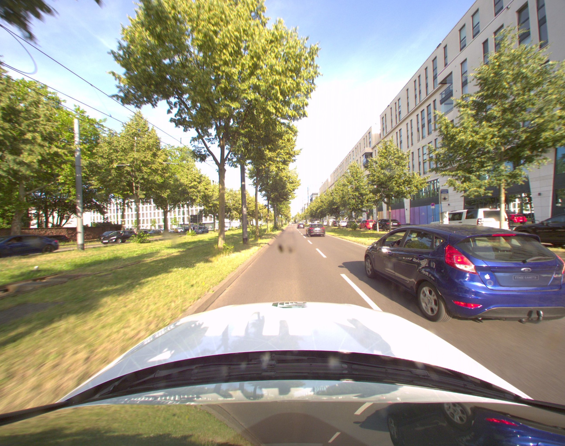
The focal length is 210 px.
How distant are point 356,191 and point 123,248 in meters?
25.6

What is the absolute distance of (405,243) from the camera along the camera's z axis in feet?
15.1

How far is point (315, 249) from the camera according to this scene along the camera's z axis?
11770 mm

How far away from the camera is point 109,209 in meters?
39.9

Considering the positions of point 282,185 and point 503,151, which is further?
point 282,185

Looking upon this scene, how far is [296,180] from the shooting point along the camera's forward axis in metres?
28.2

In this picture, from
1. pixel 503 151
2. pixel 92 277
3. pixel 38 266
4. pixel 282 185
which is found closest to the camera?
pixel 92 277

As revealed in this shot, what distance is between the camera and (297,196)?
27.2 m

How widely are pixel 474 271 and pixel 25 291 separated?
32.1 ft

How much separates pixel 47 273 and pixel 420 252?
1062cm

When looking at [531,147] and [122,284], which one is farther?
[531,147]

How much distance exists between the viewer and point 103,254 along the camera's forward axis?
11.7 meters

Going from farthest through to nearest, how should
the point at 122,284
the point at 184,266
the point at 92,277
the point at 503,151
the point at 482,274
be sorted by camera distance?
1. the point at 503,151
2. the point at 184,266
3. the point at 92,277
4. the point at 122,284
5. the point at 482,274

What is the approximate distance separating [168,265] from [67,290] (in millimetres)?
2985

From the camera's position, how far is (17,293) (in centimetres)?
486

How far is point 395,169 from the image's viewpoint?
56.1 feet

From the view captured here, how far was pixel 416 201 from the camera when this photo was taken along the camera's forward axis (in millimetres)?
37009

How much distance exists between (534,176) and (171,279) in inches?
1144

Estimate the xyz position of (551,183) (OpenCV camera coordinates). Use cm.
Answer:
(2220, -319, 1772)

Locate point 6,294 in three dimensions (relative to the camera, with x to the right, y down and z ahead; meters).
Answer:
(-6.87, 1.77, 5.19)

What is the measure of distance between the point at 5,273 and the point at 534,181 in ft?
112

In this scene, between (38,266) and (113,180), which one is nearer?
(38,266)

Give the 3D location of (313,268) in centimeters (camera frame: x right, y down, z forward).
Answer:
(86, 151, 688)
